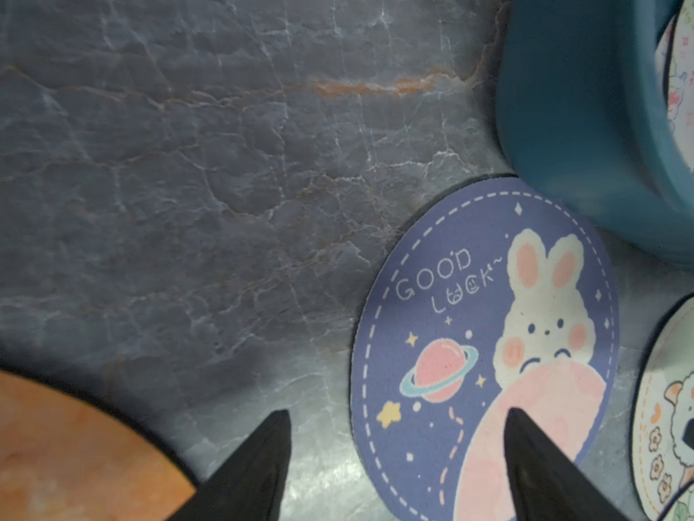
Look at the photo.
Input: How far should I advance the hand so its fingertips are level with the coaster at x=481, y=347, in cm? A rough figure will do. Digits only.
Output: 5
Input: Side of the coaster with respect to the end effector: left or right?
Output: right
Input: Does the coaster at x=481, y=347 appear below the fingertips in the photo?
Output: no
